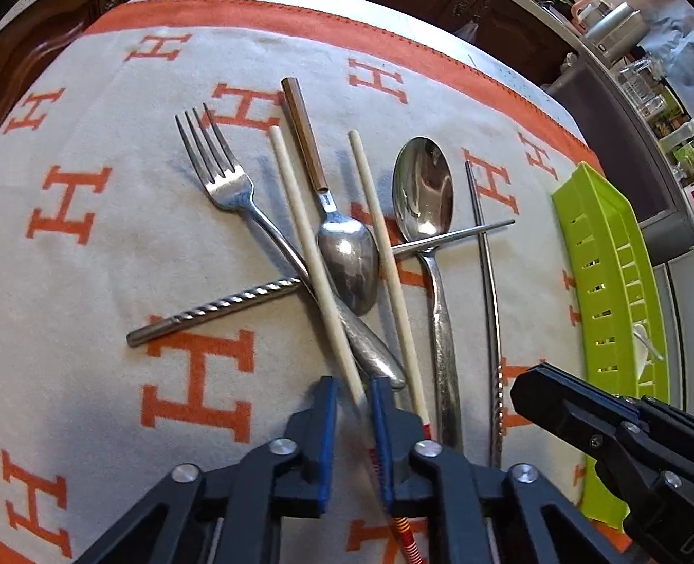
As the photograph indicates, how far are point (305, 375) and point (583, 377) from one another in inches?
8.20

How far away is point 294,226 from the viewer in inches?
5.70

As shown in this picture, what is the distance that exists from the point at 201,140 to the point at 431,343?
0.159 m

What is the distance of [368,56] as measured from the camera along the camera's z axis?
218 millimetres

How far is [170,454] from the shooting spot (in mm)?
96

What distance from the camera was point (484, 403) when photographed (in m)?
0.147

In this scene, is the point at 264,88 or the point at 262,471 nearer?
the point at 262,471

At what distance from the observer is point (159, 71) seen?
15.2 centimetres

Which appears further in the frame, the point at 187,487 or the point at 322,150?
the point at 322,150

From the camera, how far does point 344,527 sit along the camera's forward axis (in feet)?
0.348

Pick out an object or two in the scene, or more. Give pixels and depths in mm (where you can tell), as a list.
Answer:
- large steel spoon (421, 191): 154 mm
- cloth (68, 289)
- small spoon (348, 257): 137 mm
- fork (219, 181): 137 mm

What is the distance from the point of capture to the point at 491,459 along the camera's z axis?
0.138 meters

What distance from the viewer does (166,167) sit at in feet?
0.438

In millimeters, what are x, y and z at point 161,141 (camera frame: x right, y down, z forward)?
(-99, -78, 137)

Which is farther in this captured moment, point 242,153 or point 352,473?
point 242,153

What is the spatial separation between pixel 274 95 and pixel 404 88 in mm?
107

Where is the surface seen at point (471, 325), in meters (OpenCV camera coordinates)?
(0.067, 0.023, 0.160)

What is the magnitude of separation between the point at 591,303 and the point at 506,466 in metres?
0.143
